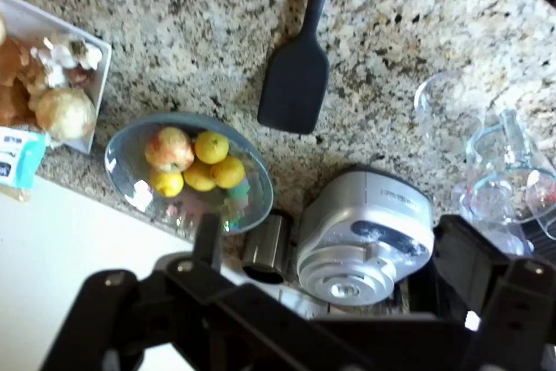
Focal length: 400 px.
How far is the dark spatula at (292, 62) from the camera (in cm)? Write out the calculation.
Physical span ≈ 8.5 cm
Opposite edges: (271, 57), (328, 71)
Span in pixels = √((328 − 271)² + (71 − 57)²) = 59 px
Distance = focal length × physical span ÷ span in pixels = 400 × 8.5 ÷ 59 = 57.6 cm
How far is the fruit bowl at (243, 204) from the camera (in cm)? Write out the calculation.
Physical span ≈ 28.5 cm
Opposite edges: (129, 125), (256, 224)
Span in pixels = √((256 − 129)² + (224 − 125)²) = 161 px
Distance = focal length × physical span ÷ span in pixels = 400 × 28.5 ÷ 161 = 70.8 cm
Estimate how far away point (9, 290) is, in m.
0.661
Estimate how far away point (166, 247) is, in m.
0.843
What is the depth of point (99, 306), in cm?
9.6
